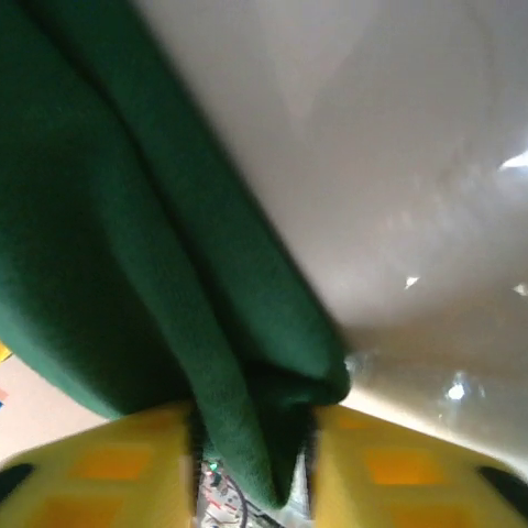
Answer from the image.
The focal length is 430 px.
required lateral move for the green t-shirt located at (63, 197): left
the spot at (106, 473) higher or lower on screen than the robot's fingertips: lower
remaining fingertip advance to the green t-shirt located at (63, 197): 0.2 inches
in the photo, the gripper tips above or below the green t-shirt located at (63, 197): below
